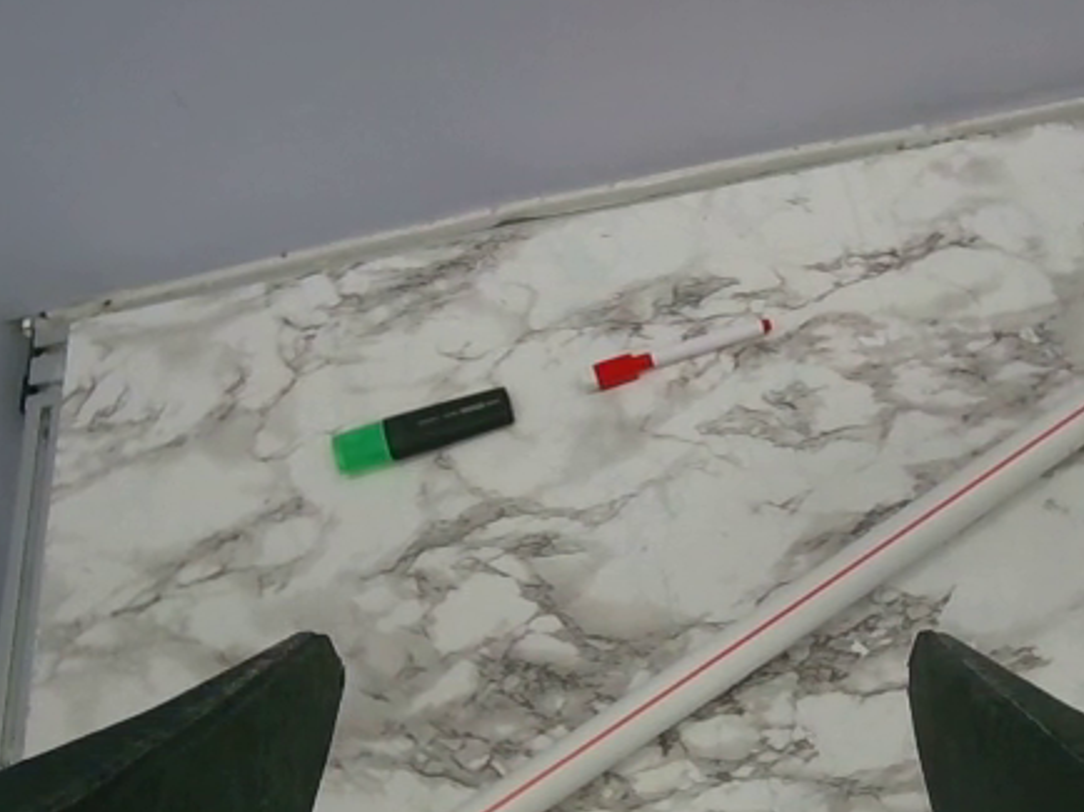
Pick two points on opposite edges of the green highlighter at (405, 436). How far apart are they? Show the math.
Real size ≈ 10.5 cm
Edges: (334, 458), (511, 404)
Size in pixels = √((511 - 334)² + (458 - 404)²) = 185 px
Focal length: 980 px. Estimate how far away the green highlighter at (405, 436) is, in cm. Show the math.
Distance from the camera = focal length × real size / size in pixels = 980 × 10.5 / 185 = 55.6 cm
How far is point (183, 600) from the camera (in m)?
0.553
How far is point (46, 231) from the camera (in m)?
0.596
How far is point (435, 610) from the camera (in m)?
0.530
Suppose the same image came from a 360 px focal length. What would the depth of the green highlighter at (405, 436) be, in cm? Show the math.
Distance from the camera = focal length × real size / size in pixels = 360 × 10.5 / 185 = 20.4 cm
